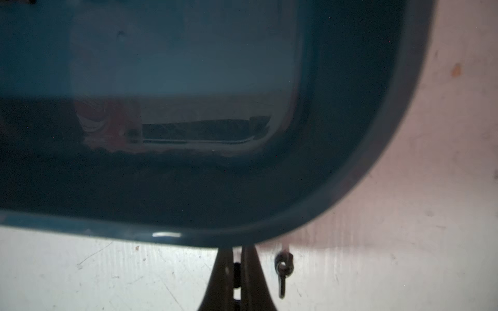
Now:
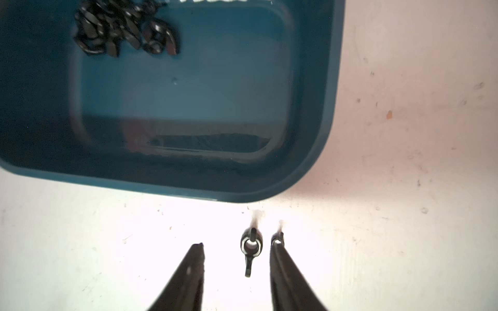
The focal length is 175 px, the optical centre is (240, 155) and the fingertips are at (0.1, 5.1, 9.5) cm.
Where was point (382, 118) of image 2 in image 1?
[444, 76]
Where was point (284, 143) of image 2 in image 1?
[292, 122]
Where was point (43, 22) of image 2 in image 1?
out of view
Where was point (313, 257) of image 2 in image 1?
[334, 283]
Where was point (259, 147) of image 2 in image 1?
[253, 131]
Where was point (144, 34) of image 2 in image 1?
out of view
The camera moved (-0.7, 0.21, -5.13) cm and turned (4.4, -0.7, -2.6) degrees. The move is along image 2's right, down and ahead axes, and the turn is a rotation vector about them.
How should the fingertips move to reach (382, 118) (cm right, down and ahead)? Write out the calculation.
Same point in image 1: (444, 76)
Lens distortion: small
Corrected for the turn = (444, 76) rotated by (-4.4, 0.7, 2.6) degrees = (446, 100)
Shift in x = 446 − 382 = 64 px
Pixels from centre = 446 − 240 = 206 px
Depth = (focal length × move right − pixels from centre × move ahead) ÷ shift = (175 × (-0.7) − 206 × (-5.13)) ÷ 64 = (-122.5 − (-1056.78)) ÷ 64 = 934.28 ÷ 64 = 14.6 cm
Right of the camera ≈ 11.9 cm
Down from the camera ≈ -2.9 cm
From the fingertips = (right, down, depth) − fingertips = (11.9, -2.9, 14.6) − (0.1, 5.1, 9.5) = (11.8, -8.0, 5.1) cm
Is that point where the fingertips would close? no
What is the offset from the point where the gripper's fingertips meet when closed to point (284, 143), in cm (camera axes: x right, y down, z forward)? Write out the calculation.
Same point in image 1: (292, 122)
Lens distortion: small
Corrected for the turn = (292, 122) rotated by (-4.4, 0.7, 2.6) degrees = (295, 138)
Shift in x = 295 − 284 = 11 px
Pixels from centre = 295 − 240 = 55 px
Depth = (focal length × move right − pixels from centre × move ahead) ÷ shift = (175 × (-0.7) − 55 × (-5.13)) ÷ 11 = (-122.5 − (-282.15)) ÷ 11 = 159.65 ÷ 11 = 14.5 cm
Right of the camera = (x − centre x) × depth ÷ focal length = (284 − 240) × 14.5 ÷ 175 = 3.6 cm
Down from the camera = (y − centre y) × depth ÷ focal length = (143 − 155) × 14.5 ÷ 175 = -1.0 cm
From the fingertips = (right, down, depth) − fingertips = (3.6, -1.0, 14.5) − (0.1, 5.1, 9.5) = (3.5, -6.1, 5.0) cm
Is that point where the fingertips would close? no
